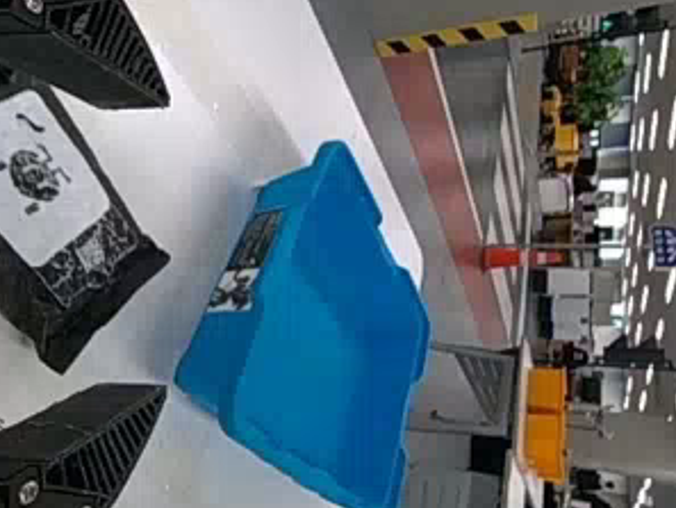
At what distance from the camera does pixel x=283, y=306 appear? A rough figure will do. Looks like 46 centimeters.
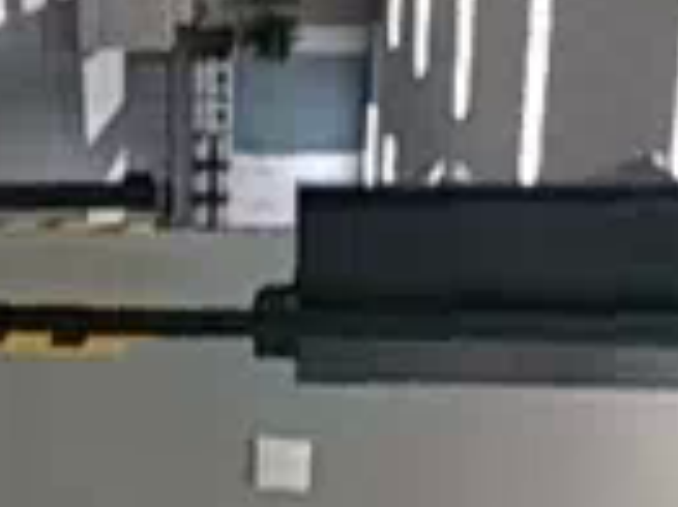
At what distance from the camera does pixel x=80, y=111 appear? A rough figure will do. Looks like 653 centimeters.
